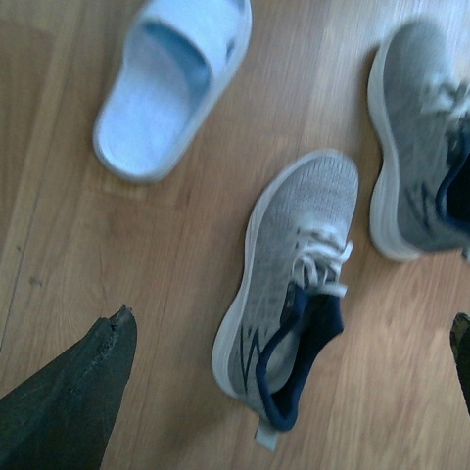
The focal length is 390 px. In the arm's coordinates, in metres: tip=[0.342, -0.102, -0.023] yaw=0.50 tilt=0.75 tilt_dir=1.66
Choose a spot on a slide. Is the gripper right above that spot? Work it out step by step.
Slide: pixel (173, 84)
Spot straight below the gripper: (151, 300)
Error right in the picture: about 0.000 m
Error up in the picture: about 0.192 m
Picture right, in the arm's axes = (cos(yaw), sin(yaw)) = (cos(0.50), sin(0.50)) = (0.878, 0.479)
Picture up, in the arm's axes = (-sin(yaw), cos(yaw)) = (-0.479, 0.878)
Move = error right * picture right + error up * picture up = 0.000 * (0.878, 0.479) + 0.192 * (-0.479, 0.878) = (-0.092, 0.169) m
New position = tip + move = (0.342, -0.102) + (-0.092, 0.169) = (0.250, 0.067) m
Length of the move = sqrt((-0.092)^2 + 0.169^2) = 0.192 m
Lined up (within 0.02 m)? 0.192 >= 0.02, so no
